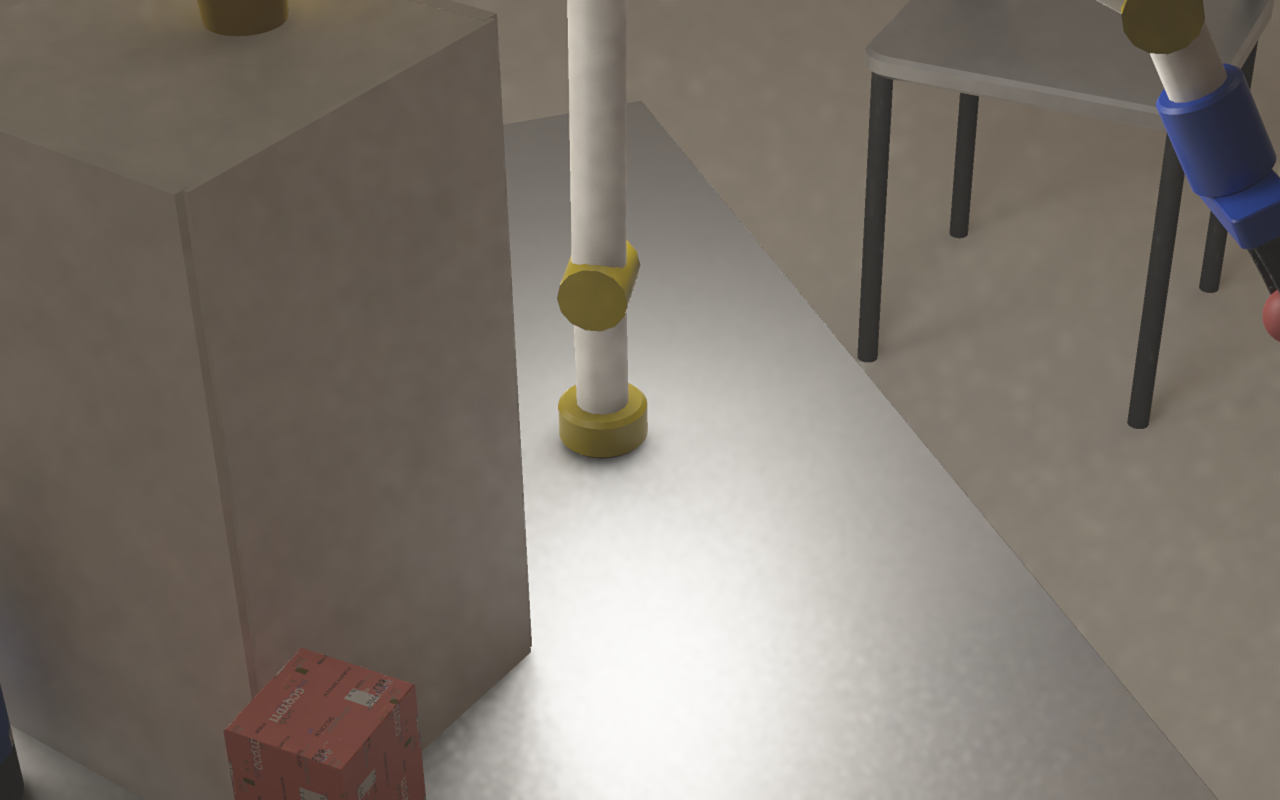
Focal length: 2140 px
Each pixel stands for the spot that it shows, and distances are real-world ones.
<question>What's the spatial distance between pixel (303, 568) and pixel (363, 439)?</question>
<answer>About 0.3 ft.</answer>
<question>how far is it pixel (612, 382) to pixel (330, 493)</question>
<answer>About 1.5 ft.</answer>
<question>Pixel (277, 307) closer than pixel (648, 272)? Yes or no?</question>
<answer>Yes.</answer>
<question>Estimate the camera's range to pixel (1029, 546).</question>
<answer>About 8.5 ft.</answer>
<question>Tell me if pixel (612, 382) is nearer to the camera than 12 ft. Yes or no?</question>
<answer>Yes.</answer>
